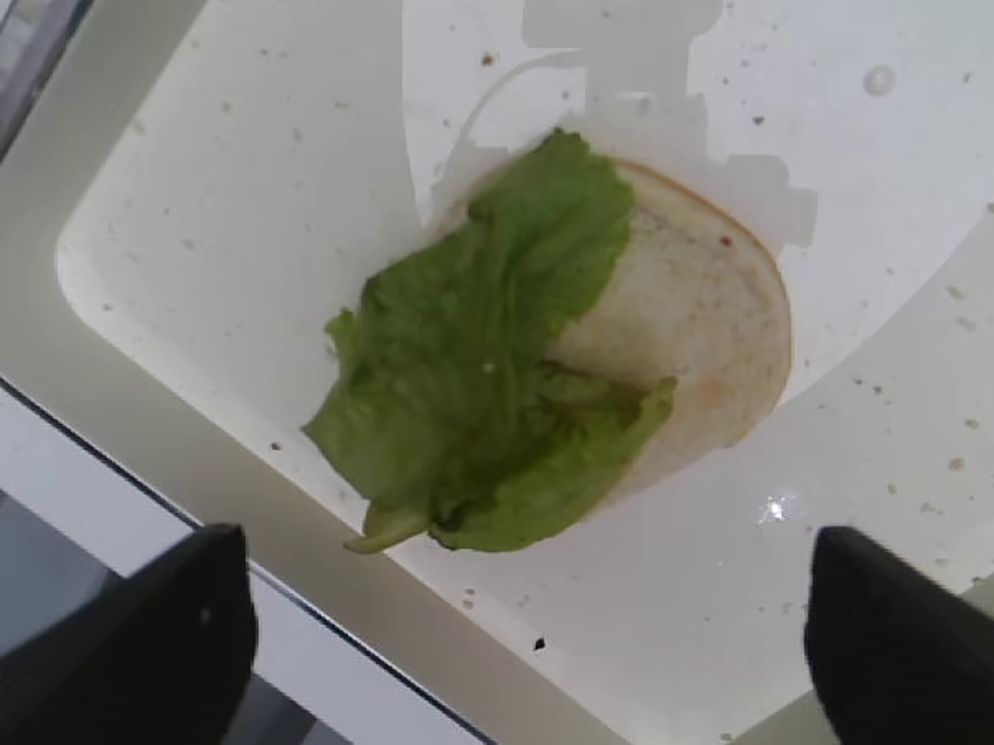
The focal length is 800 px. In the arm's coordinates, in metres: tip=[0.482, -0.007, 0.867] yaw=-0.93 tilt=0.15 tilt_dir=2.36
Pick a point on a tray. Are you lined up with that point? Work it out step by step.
Tray: at (198, 465)
Spot straight below the gripper: (570, 412)
Error right in the image ≈ -0.098 m
Error up in the image ≈ -0.031 m
Image right, in the arm's axes = (cos(yaw), sin(yaw)) = (cos(-0.93), sin(-0.93)) = (0.598, -0.802)
Image up, in the arm's axes = (-sin(yaw), cos(yaw)) = (0.802, 0.598)
Move = error right × image right + error up × image up = -0.098 × (0.598, -0.802) + (-0.031) × (0.802, 0.598) = (-0.083, 0.060) m
Goal = tip + move = (0.482, -0.007) + (-0.083, 0.060) = (0.399, 0.053) m
Distance to move = √((-0.083)² + 0.060²) = 0.102 m
Lined up (within 0.02 m)? 0.102 ≥ 0.02, so no
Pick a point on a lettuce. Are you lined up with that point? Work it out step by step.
Lettuce: at (480, 393)
Spot straight below the gripper: (570, 412)
Error right in the image ≈ -0.019 m
Error up in the image ≈ 0.005 m
Image right, in the arm's axes = (cos(yaw), sin(yaw)) = (cos(-0.93), sin(-0.93)) = (0.598, -0.802)
Image up, in the arm's axes = (-sin(yaw), cos(yaw)) = (0.802, 0.598)
Move = error right × image right + error up × image up = -0.019 × (0.598, -0.802) + 0.005 × (0.802, 0.598) = (-0.007, 0.018) m
Goal = tip + move = (0.482, -0.007) + (-0.007, 0.018) = (0.475, 0.011) m
Distance to move = √((-0.007)² + 0.018²) = 0.019 m
Lined up (within 0.02 m)? 0.019 < 0.02, so yes
